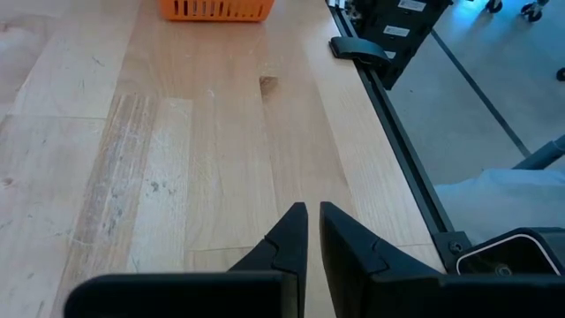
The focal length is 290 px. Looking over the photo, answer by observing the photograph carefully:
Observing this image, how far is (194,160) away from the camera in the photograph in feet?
0.532

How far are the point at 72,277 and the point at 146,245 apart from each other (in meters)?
0.029

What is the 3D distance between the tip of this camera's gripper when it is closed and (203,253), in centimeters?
5.9

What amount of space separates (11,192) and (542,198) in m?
0.705

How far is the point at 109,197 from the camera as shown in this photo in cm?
13.9

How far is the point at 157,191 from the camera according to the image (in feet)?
0.480

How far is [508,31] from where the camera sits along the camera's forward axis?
9.506 ft

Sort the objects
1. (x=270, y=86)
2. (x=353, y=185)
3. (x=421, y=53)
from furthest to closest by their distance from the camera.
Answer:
(x=421, y=53), (x=270, y=86), (x=353, y=185)

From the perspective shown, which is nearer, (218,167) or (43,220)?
(43,220)

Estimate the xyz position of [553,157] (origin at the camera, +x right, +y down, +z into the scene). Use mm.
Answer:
(635, -11, 668)

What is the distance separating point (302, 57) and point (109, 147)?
0.168 metres

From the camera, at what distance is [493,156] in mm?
1608

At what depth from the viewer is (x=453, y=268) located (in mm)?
151

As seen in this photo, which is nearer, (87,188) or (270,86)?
(87,188)

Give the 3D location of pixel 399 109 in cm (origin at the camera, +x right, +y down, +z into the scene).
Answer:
(67.2, -30.5, 166.6)

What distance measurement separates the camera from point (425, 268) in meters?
0.060

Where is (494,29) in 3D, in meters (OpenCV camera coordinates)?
(2.117, -1.335, 2.845)

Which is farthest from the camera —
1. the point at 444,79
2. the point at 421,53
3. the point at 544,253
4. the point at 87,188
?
the point at 421,53

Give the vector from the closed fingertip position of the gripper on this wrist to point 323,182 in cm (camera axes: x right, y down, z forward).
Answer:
(1.4, -0.7, 6.5)

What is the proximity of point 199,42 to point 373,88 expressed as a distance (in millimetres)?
154

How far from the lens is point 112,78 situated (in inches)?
7.24

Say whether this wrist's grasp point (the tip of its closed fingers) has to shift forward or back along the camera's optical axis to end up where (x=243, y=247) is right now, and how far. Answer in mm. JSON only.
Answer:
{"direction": "forward", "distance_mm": 30}

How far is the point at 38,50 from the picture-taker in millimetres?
183

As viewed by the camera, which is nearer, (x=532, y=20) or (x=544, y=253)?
(x=544, y=253)

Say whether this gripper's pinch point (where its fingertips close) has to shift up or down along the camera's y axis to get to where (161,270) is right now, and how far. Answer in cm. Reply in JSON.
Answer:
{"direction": "down", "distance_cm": 2.9}

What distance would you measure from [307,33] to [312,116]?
0.115 m

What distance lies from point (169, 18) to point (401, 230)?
0.774ft
